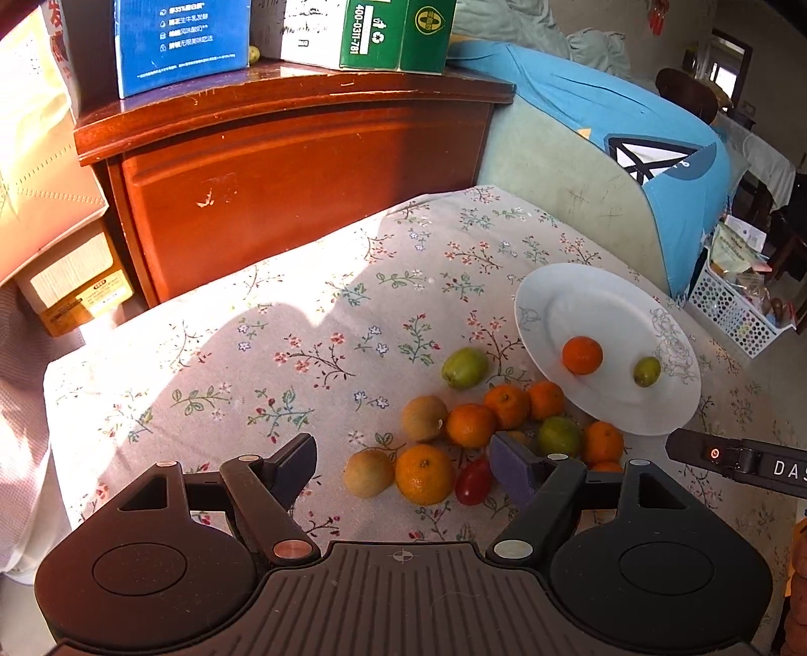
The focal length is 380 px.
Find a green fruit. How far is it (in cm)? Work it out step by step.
Pixel: (463, 370)
Opposite edges: (454, 352), (476, 384)
Size in the image = √((476 − 454)² + (384 − 352)²) = 39 px
Actual size ≈ 2.7 cm
Depth = focal length × actual size ÷ size in the image = 380 × 2.7 ÷ 39 = 26.3 cm
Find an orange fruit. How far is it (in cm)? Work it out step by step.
Pixel: (424, 470)
Opposite edges: (395, 474), (454, 474)
Size in the image = 454 − 395 = 59 px
Actual size ≈ 3.2 cm
Depth = focal length × actual size ÷ size in the image = 380 × 3.2 ÷ 59 = 20.6 cm
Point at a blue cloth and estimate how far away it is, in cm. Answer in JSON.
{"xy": [629, 119], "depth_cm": 31.5}
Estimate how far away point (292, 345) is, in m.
0.271
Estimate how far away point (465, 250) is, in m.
0.382
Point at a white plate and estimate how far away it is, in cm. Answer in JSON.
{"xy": [561, 302], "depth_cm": 33.6}
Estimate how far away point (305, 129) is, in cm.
28.1
